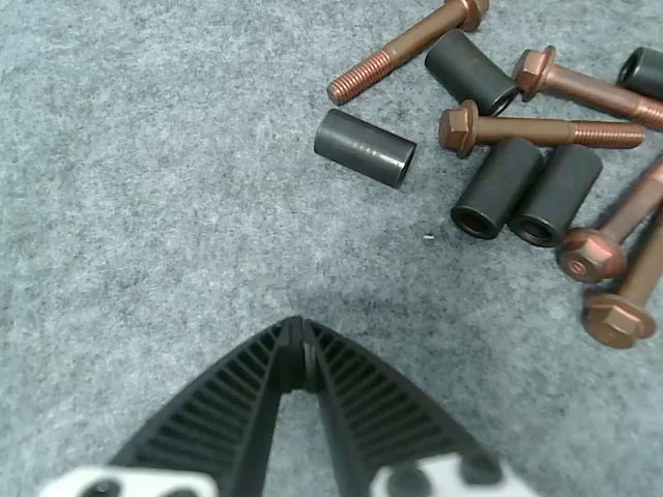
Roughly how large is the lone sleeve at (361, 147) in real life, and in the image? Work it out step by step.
Real size: about 3.5 cm
Edges: (318, 128), (408, 167)
Size in pixels = sqrt((408 - 318)^2 + (167 - 128)^2) = 98 px
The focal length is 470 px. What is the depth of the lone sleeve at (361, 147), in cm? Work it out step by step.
Depth = focal length * real size / size in pixels = 470 * 3.5 / 98 = 16.8 cm
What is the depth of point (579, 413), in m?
0.149
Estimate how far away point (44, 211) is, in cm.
17.5
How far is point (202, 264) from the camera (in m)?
0.167
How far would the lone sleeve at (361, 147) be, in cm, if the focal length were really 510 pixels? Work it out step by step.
Depth = focal length * real size / size in pixels = 510 * 3.5 / 98 = 18.2 cm
